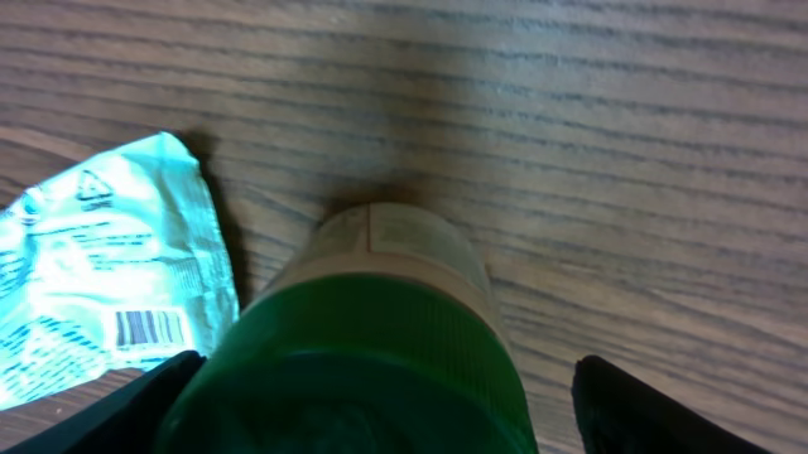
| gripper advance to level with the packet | 3.4 centimetres |
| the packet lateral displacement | left 8.8 centimetres |
